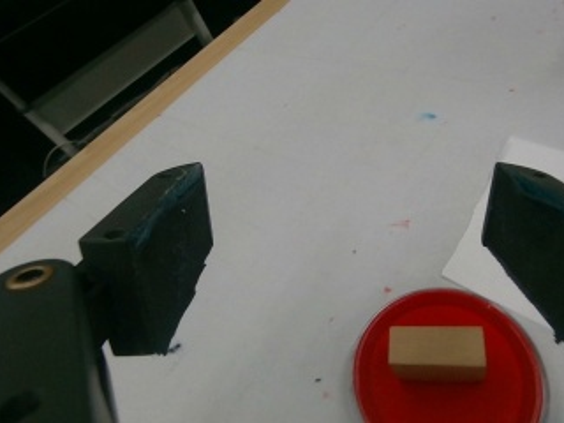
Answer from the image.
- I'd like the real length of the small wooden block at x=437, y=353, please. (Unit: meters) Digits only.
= 0.035
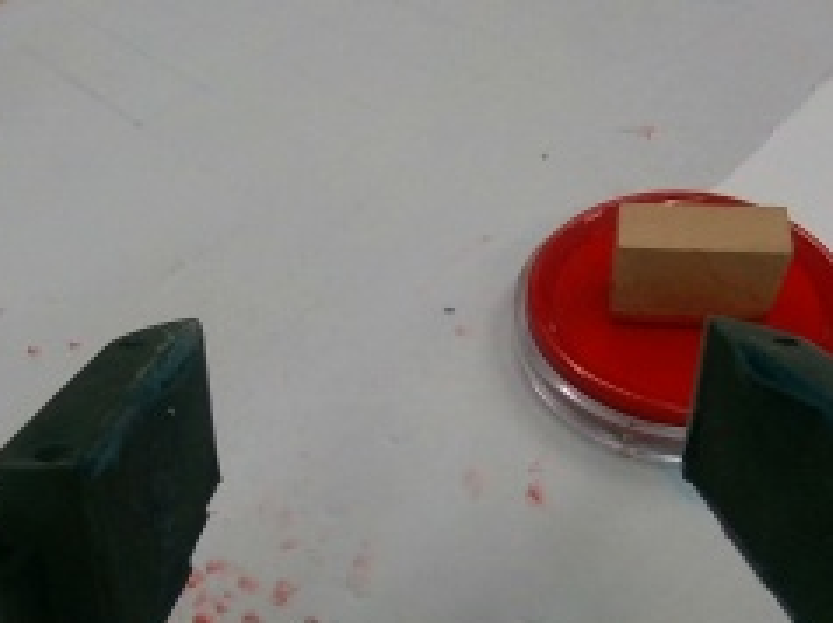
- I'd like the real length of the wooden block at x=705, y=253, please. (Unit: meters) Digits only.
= 0.037
